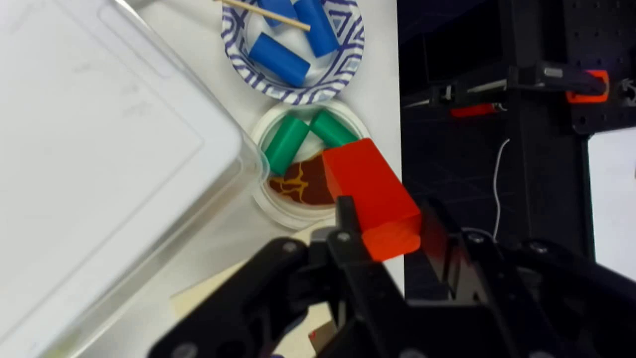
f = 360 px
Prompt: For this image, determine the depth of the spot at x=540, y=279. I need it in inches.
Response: 4.5 in

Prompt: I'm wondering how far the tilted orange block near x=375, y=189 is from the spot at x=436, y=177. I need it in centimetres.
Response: 120.8 cm

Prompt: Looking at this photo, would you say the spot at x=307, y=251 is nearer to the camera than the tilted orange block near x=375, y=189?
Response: Yes

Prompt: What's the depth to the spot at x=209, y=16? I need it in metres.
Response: 0.373 m

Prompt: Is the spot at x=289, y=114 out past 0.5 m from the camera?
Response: No

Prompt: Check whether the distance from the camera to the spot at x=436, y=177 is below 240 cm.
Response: Yes

